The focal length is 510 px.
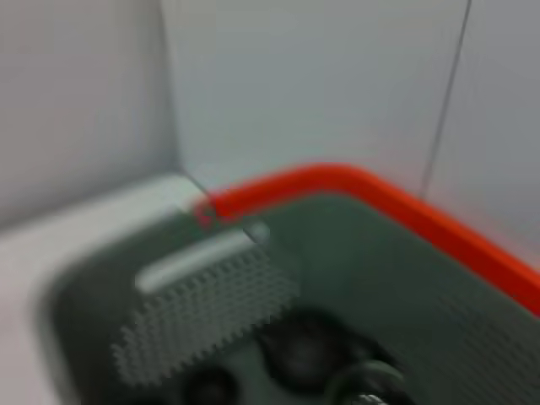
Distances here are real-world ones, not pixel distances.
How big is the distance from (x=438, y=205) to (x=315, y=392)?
191 millimetres

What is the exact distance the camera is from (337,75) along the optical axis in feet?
1.362

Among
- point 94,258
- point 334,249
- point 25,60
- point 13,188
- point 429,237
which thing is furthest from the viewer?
point 13,188

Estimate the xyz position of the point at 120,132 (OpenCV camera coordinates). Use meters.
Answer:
(-0.201, -0.093, 0.665)

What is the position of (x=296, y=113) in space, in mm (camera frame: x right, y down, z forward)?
(20, -86, 478)

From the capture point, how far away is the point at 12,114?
0.572 m

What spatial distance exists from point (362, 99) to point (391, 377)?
0.783 feet

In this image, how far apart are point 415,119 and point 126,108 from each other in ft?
1.344

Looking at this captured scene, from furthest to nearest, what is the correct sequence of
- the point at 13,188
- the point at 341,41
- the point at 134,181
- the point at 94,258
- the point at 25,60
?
the point at 134,181, the point at 13,188, the point at 25,60, the point at 341,41, the point at 94,258

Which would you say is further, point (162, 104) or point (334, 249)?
point (162, 104)

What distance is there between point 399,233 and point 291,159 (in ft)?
0.552

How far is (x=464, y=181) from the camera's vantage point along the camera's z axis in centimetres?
34.9

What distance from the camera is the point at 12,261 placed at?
57.2cm

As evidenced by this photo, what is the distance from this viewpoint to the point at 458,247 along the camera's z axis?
1.123 feet

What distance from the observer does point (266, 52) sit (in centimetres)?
48.5

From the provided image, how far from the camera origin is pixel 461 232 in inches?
13.26

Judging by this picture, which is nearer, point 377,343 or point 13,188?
point 377,343

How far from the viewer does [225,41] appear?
20.99 inches

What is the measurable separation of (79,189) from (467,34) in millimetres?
528

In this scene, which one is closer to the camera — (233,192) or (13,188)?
(233,192)

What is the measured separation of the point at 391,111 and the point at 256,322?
0.225 metres

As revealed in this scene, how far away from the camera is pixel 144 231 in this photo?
339 mm

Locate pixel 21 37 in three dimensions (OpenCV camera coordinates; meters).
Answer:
(-0.264, -0.174, 0.537)
